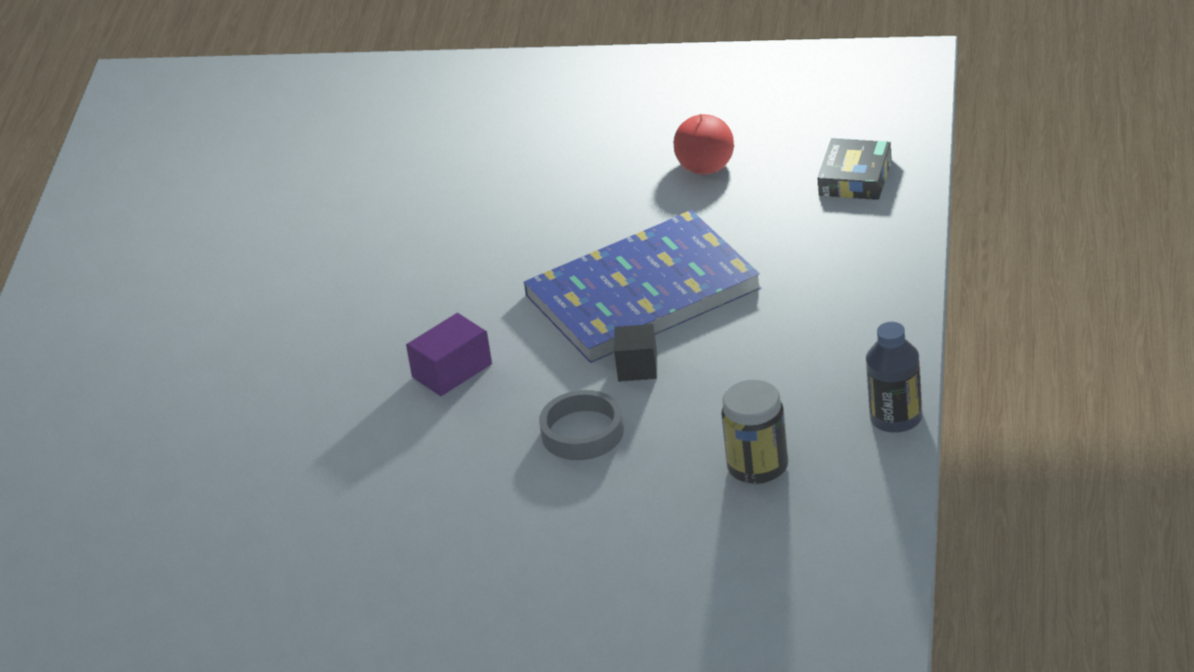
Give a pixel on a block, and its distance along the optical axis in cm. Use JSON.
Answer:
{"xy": [449, 354], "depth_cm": 357.2}

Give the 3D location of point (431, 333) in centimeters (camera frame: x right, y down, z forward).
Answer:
(-18.8, -0.3, 360.3)

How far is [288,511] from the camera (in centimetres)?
346.6

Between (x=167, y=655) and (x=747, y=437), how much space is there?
652 millimetres

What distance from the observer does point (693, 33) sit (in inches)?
222.78

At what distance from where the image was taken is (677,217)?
3777 mm

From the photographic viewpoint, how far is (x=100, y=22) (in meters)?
5.900

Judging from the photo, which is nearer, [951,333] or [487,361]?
[487,361]

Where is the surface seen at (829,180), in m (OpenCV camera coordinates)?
(0.279, -0.186, 3.797)

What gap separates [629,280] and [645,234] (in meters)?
0.089

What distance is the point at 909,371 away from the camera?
3.414 meters

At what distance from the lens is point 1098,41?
18.050 ft

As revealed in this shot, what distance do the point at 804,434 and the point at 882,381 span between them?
0.114 metres

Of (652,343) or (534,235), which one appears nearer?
(652,343)

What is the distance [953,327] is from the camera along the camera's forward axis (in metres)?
4.931

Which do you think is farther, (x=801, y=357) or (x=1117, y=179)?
(x=1117, y=179)

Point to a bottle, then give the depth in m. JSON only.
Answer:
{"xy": [894, 380], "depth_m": 3.415}

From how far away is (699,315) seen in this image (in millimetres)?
3659

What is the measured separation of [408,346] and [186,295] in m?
0.349
